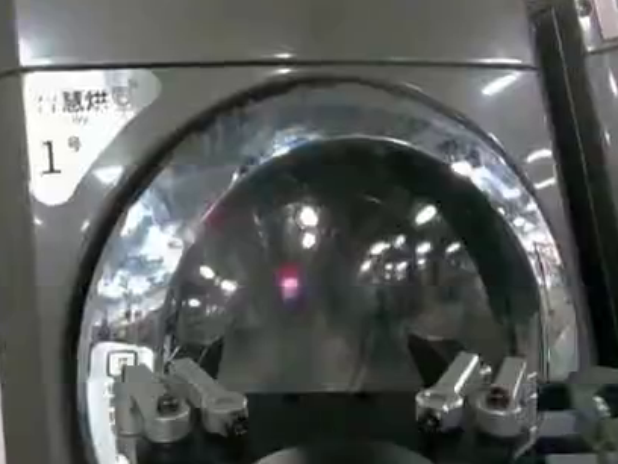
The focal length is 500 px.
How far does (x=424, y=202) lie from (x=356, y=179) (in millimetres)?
84

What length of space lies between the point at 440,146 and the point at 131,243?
0.323 m

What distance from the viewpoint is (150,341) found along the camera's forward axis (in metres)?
0.430

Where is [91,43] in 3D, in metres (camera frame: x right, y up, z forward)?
(-0.196, 0.170, 0.445)

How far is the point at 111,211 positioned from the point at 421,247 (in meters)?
0.319

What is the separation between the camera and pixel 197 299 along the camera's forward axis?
1.531 ft

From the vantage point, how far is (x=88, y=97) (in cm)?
44.0

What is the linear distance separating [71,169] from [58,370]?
0.574ft

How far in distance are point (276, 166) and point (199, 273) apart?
0.413 ft

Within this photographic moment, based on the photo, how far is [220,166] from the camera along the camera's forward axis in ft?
1.513

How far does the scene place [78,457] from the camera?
0.419m

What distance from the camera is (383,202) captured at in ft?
1.778

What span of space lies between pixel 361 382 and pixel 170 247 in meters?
0.235

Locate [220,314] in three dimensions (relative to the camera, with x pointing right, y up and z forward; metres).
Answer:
(-0.085, -0.079, 0.475)

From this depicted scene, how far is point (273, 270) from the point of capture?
0.497m

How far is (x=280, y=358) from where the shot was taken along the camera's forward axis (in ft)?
1.617

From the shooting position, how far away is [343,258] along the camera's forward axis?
0.523 m

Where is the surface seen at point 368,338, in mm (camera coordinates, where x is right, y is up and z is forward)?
(62, -111, 519)
